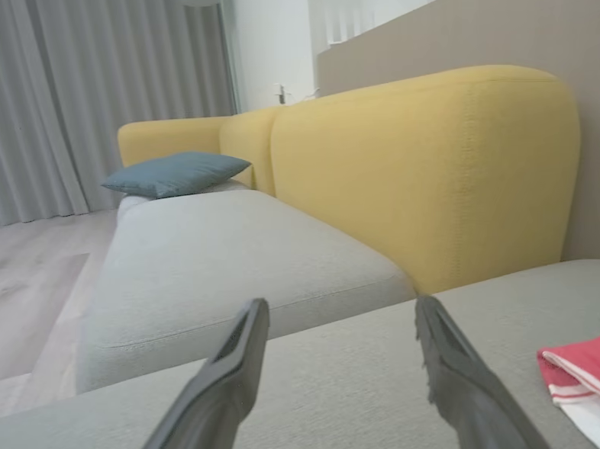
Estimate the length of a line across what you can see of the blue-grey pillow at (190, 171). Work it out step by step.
True size ≈ 60.7 cm
Opposite edges: (108, 188), (247, 161)
Apparent size = √((247 - 108)² + (188 - 161)²) = 142 px
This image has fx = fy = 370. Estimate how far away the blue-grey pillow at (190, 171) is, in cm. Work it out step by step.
Depth = focal length × true size / apparent size = 370 × 60.7 / 142 = 158.2 cm
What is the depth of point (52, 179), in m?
2.962
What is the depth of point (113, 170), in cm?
313.3
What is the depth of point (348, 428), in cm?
27.7
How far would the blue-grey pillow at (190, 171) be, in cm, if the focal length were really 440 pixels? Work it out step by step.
Depth = focal length × true size / apparent size = 440 × 60.7 / 142 = 188.1 cm
